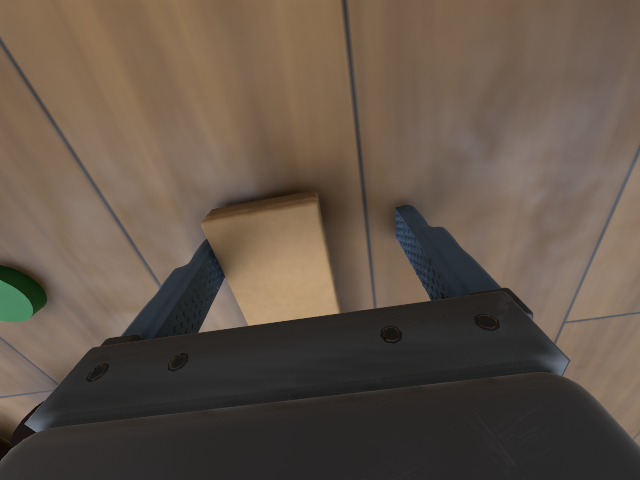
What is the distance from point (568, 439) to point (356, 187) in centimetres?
11.7

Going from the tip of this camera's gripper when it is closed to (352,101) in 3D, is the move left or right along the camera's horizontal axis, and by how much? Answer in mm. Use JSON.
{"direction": "right", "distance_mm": 21}

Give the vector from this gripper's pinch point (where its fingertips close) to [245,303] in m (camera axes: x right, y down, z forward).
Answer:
(-0.039, 0.041, 0.002)

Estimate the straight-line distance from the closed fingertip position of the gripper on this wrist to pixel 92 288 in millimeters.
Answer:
149

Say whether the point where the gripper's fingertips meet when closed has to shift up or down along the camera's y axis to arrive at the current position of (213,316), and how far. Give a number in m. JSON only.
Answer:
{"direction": "down", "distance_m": 0.058}

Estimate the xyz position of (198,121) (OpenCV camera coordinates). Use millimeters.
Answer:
(-57, -56, 120)

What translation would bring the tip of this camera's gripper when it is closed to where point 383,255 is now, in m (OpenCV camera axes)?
(0.046, 0.012, 0.008)

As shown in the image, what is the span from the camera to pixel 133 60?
10.8 centimetres

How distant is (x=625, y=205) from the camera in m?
0.146

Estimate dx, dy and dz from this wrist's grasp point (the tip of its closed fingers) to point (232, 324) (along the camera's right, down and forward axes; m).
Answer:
(-0.058, 0.065, 0.037)

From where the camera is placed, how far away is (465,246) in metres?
0.158

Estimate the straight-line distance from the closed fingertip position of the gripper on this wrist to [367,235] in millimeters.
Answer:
35

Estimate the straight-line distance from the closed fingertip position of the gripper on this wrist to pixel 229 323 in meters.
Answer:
0.095

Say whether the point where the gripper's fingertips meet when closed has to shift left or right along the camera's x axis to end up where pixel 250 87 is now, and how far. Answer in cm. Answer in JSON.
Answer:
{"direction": "left", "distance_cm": 2.4}

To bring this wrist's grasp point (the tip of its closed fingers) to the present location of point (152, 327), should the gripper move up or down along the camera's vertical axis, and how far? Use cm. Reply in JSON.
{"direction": "down", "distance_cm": 3.4}

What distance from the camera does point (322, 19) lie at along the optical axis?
102mm

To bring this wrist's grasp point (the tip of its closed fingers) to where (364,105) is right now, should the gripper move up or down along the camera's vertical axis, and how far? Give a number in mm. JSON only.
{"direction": "up", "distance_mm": 60}

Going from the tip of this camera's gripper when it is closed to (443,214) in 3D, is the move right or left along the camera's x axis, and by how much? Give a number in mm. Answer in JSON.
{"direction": "right", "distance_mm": 77}

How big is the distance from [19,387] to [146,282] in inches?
7.47

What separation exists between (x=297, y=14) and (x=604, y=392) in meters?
0.396
